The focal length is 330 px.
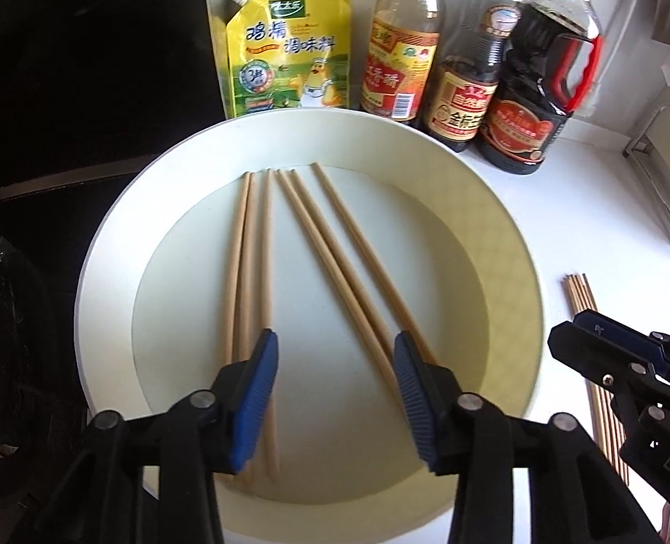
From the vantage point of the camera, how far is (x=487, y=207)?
221mm

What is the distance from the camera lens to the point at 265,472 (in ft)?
0.56

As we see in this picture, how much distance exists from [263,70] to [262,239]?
0.596ft

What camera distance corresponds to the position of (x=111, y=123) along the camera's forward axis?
0.26 m

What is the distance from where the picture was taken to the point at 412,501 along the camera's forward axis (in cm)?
14.1

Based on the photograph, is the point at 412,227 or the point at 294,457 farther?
the point at 412,227

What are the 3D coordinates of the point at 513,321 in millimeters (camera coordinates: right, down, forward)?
(120, 35, 198)

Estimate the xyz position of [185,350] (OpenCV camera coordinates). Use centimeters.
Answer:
(-10.1, 5.4, 20.4)

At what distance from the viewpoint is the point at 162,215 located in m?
0.23

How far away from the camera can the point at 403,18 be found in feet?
0.72

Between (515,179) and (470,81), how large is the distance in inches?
5.38

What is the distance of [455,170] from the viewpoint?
232mm

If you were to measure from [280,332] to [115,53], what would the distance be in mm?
274

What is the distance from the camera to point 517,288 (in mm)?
200

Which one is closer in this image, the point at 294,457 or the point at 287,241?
the point at 294,457

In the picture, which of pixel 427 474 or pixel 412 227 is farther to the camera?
pixel 412 227

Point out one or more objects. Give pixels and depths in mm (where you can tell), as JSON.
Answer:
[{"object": "yellow seasoning pouch", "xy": [288, 49], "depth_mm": 278}, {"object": "black stove", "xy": [39, 81]}, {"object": "round cream basin", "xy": [110, 238], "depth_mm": 185}]

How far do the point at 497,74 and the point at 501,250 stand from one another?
0.19m
